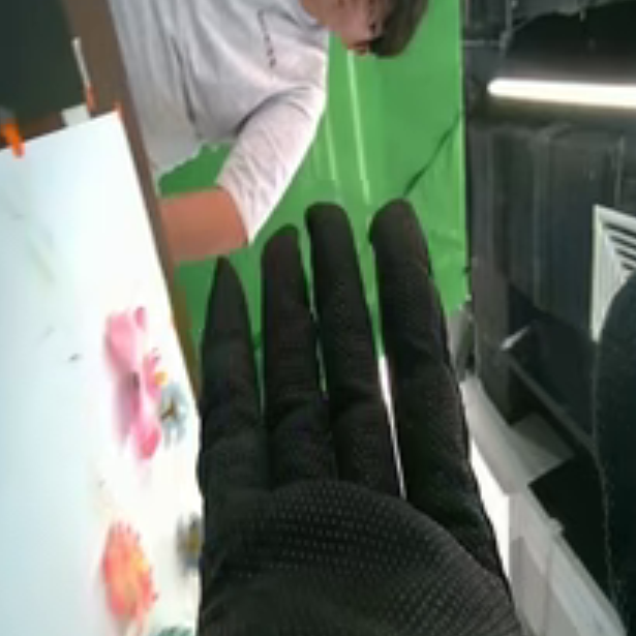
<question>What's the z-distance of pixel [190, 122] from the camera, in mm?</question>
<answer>785 mm</answer>
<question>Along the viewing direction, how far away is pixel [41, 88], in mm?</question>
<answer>270 mm</answer>
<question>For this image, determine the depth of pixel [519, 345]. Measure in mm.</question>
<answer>3072 mm</answer>
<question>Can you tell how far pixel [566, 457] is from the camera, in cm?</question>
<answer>303.7 cm</answer>
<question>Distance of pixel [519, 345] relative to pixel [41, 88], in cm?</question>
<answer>346.6 cm</answer>
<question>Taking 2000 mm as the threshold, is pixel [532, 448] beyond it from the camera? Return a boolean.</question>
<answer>true</answer>
